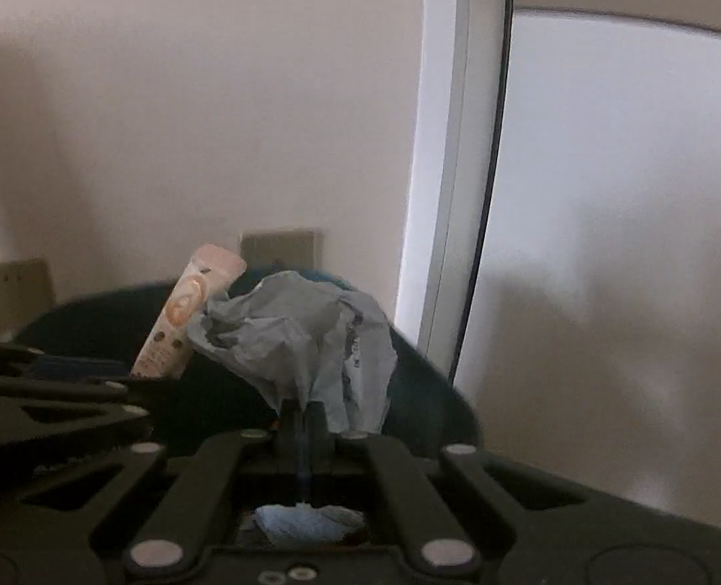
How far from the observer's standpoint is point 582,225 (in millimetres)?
370

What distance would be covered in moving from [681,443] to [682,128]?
0.213m

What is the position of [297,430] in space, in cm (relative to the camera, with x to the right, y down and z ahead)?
(-1.4, 3.2, 10.9)

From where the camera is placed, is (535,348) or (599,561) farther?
(535,348)

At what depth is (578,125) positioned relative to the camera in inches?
14.05

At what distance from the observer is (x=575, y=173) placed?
0.371 m

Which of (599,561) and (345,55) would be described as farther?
(345,55)

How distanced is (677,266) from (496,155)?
23.9 centimetres

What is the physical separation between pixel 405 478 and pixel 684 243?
0.294 meters

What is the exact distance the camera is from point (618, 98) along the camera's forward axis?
311 millimetres

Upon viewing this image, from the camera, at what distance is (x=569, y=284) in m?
0.391

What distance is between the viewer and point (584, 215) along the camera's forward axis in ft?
1.203

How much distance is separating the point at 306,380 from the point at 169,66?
1.326 ft

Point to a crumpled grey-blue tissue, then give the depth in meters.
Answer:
(302,336), 0.130 meters

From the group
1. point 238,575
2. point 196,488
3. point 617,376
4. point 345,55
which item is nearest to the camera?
point 238,575

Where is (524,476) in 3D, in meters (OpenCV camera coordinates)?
(0.030, 0.033, 0.081)

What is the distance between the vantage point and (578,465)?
1.244 ft

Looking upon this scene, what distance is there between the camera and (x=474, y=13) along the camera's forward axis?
0.418m
